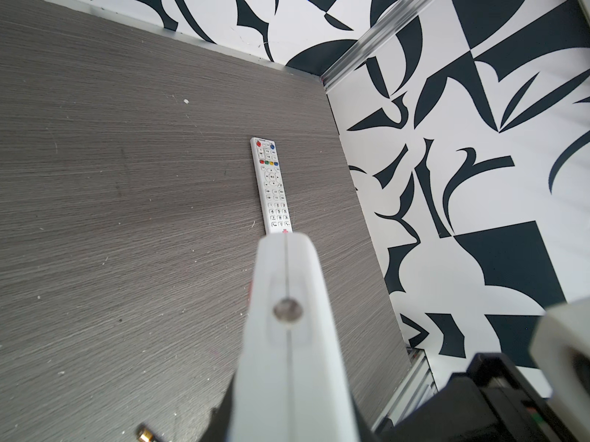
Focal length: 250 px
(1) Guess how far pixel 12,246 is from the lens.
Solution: 0.228 m or so.
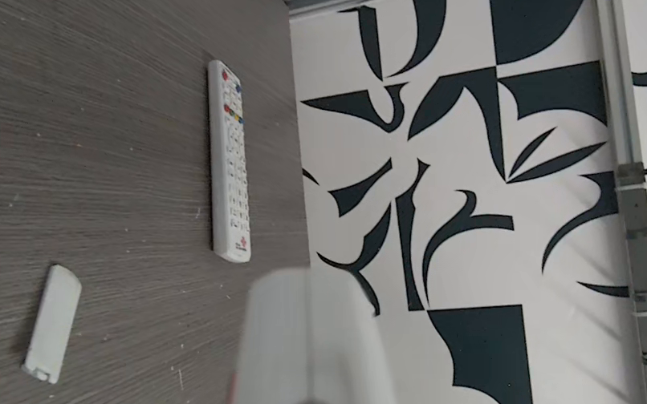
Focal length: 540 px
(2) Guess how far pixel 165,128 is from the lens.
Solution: 0.450 m or so.
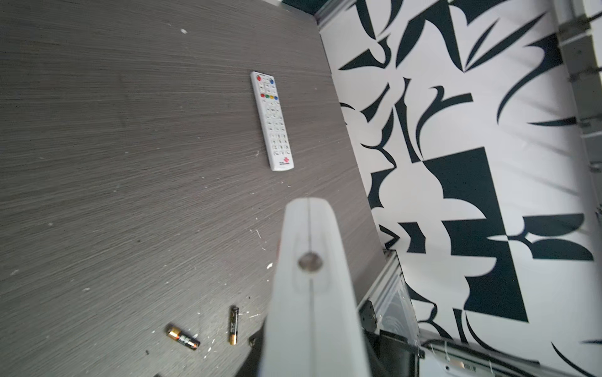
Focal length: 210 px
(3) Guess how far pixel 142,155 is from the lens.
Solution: 0.272 m or so.
